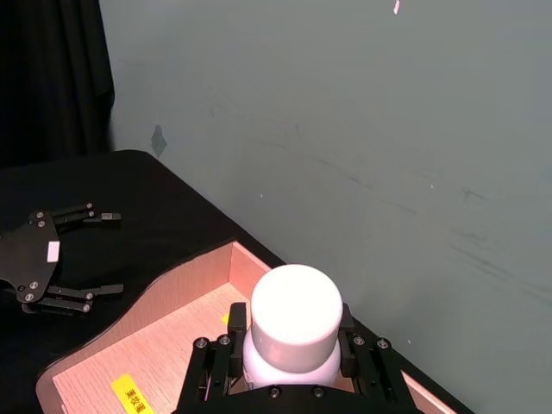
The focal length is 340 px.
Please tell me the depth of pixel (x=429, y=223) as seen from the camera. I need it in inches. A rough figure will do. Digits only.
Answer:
14
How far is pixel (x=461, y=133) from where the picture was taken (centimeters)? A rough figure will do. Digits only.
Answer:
32
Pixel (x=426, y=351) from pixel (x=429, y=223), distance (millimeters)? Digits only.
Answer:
164
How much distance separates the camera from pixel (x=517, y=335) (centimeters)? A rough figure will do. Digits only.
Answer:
33
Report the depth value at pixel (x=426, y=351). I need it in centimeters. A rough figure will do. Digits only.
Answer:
41
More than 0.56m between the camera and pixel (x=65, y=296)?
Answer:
nope
